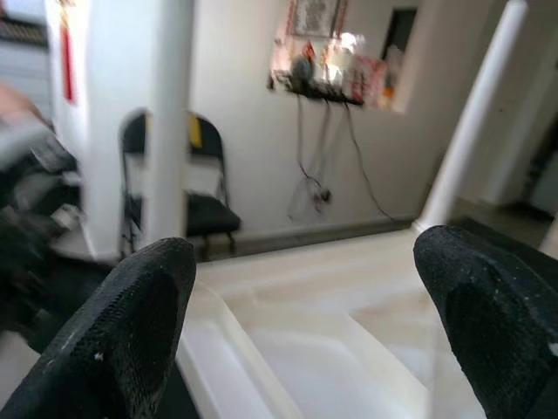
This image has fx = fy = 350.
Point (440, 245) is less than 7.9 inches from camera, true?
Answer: Yep
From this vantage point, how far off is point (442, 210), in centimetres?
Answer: 56.0
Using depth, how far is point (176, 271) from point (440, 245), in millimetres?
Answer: 65
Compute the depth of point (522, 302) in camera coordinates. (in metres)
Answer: 0.062
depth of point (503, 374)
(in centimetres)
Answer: 6.6
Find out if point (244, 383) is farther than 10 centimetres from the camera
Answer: Yep
